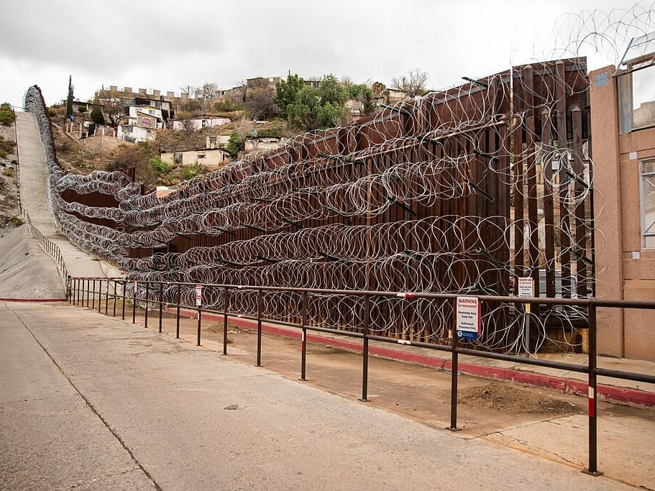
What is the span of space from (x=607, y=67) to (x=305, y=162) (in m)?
7.96

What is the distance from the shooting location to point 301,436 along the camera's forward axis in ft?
15.6

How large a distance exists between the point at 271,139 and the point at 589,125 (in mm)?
48343

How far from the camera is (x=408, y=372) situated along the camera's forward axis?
894 centimetres

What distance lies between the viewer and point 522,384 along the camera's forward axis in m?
7.90

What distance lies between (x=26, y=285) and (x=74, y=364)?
21.2 meters

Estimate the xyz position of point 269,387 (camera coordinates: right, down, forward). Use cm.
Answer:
(-70, 173, 668)

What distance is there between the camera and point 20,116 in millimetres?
76192

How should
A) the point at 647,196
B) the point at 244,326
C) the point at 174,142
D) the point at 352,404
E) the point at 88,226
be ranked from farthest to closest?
the point at 174,142 > the point at 88,226 > the point at 244,326 > the point at 647,196 > the point at 352,404

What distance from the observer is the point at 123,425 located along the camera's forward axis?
4.92 meters

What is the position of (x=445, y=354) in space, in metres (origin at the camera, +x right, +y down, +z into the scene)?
(2.11, 1.94, 9.80)

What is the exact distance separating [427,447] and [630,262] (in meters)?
5.65

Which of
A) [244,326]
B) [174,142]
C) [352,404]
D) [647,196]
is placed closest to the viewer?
[352,404]

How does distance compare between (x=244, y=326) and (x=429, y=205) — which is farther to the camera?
(x=244, y=326)

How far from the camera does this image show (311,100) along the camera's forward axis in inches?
2273

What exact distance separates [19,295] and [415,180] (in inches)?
864

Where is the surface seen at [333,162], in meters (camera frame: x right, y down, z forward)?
(0.16, -2.08, 13.65)

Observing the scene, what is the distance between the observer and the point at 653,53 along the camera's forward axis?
329 inches

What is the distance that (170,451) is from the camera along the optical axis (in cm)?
425

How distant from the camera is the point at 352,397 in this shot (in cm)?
646

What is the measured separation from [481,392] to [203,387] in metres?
3.42

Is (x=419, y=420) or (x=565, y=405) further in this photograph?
(x=565, y=405)

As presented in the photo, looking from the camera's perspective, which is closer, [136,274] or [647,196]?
[647,196]
